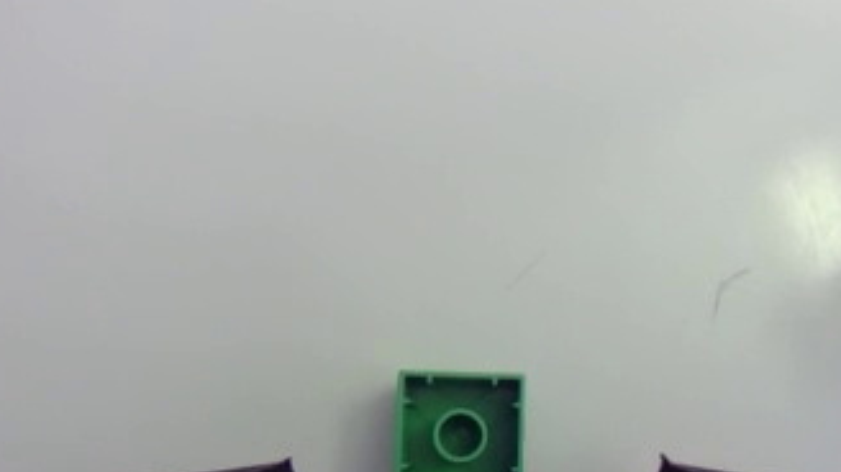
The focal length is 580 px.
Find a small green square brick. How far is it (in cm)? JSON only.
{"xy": [460, 409], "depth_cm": 14.2}
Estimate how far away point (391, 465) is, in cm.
16.1
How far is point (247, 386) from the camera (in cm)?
16.5
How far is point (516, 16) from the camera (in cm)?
18.8
